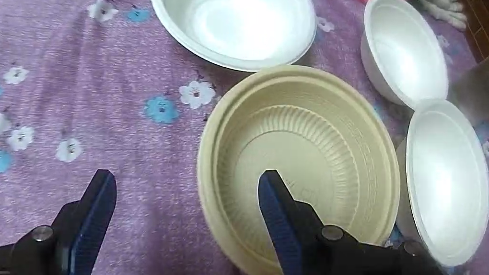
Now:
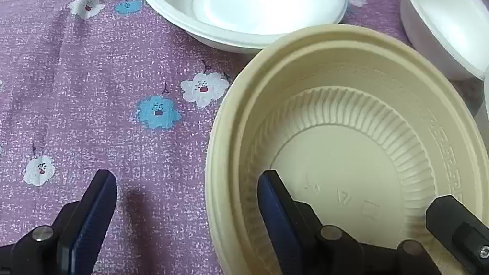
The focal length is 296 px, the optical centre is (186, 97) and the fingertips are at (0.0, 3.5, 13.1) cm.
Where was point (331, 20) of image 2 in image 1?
[298, 55]
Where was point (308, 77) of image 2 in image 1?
[275, 97]
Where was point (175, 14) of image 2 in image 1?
[180, 34]
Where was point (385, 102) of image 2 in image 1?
[332, 124]
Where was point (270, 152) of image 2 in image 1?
[237, 146]
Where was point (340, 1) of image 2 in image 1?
[310, 35]
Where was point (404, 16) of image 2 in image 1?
[362, 47]
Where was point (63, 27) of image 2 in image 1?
[83, 28]
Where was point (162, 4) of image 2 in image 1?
[170, 23]
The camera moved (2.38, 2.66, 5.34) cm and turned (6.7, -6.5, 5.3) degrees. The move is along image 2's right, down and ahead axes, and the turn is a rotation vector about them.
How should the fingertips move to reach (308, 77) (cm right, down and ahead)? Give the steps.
Same point in image 1: (275, 97)
Lens distortion: small
Without the rotation = (275, 97) rotated by (-6.7, 6.5, -5.3) degrees = (315, 122)
Shift in y = 122 - 77 = 45 px
Pixels from centre = 122 - 97 = 25 px
Depth = (focal length × move down - pixels from centre × move ahead) / shift = (296 × 2.66 - 25 × 5.34) / 45 = (787.36 - 133.5) / 45 = 653.86 / 45 = 14.5 cm
Right of the camera ≈ 6.4 cm
Down from the camera ≈ -1.0 cm
Offset = (right, down, depth) - fingertips = (6.4, -1.0, 14.5) - (0.0, 3.5, 13.1) = (6.4, -4.5, 1.4) cm
Between the fingers? no
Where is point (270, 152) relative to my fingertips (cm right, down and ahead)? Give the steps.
Same point in image 1: (237, 146)
Lens distortion: small
Without the rotation = (237, 146) rotated by (-6.7, 6.5, -5.3) degrees = (281, 177)
Shift in y = 177 - 152 = 25 px
Pixels from centre = 177 - 97 = 80 px
Depth = (focal length × move down - pixels from centre × move ahead) / shift = (296 × 2.66 - 80 × 5.34) / 25 = (787.36 - 427.2) / 25 = 360.16 / 25 = 14.4 cm
Right of the camera ≈ 4.2 cm
Down from the camera ≈ 2.8 cm
Offset = (right, down, depth) - fingertips = (4.2, 2.8, 14.4) - (0.0, 3.5, 13.1) = (4.2, -0.7, 1.3) cm
Between the fingers? maybe
